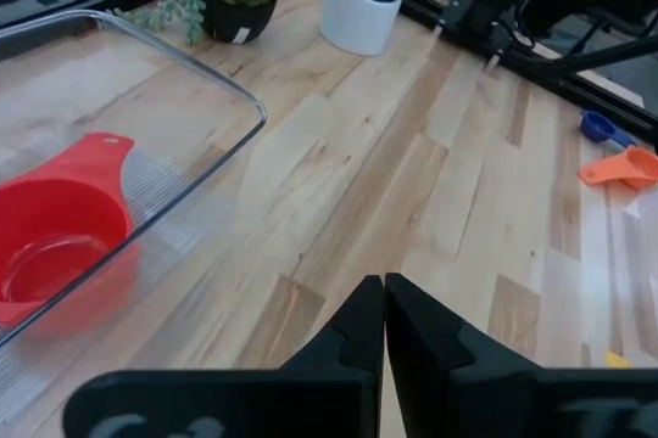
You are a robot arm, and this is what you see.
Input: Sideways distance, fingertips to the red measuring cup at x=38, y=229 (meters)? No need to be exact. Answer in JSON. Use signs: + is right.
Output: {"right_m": -0.21}
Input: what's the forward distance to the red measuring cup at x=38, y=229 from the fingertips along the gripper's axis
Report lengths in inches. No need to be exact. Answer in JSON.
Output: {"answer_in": 5}
